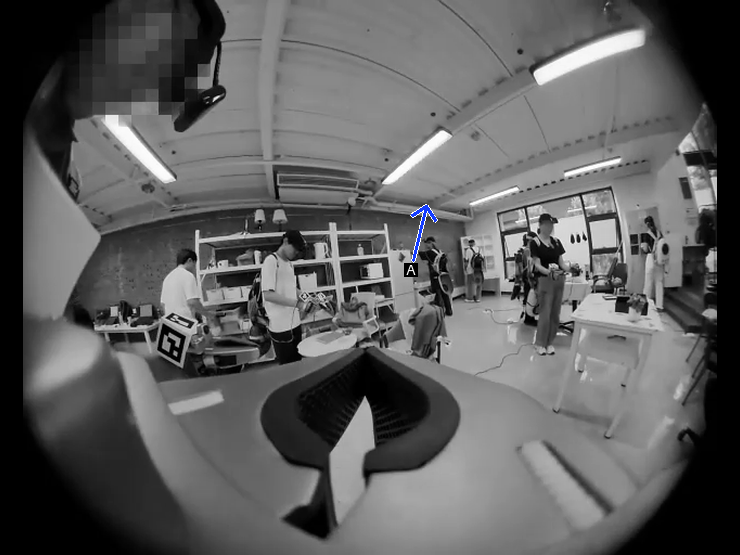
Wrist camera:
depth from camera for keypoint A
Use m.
4.3
